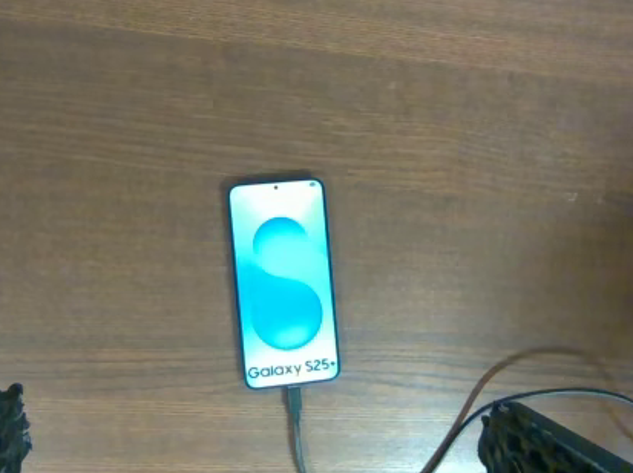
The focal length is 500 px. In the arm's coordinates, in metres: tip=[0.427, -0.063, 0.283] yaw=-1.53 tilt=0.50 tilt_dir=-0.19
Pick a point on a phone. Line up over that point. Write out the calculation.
Phone: at (281, 239)
Spot straight below the gripper: (212, 303)
Error right in the picture ≈ 0.051 m
Error up in the picture ≈ 0.050 m
Picture right, in the arm's axes = (cos(yaw), sin(yaw)) = (cos(-1.53), sin(-1.53)) = (0.041, -0.999)
Picture up, in the arm's axes = (-sin(yaw), cos(yaw)) = (0.999, 0.041)
Move = error right * picture right + error up * picture up = 0.051 * (0.041, -0.999) + 0.050 * (0.999, 0.041) = (0.052, -0.049) m
Goal = tip + move = (0.427, -0.063) + (0.052, -0.049) = (0.479, -0.112) m
Length of the move = sqrt(0.052^2 + (-0.049)^2) = 0.071 m
Already lined up (within 0.02 m)? 0.071 >= 0.02, so no
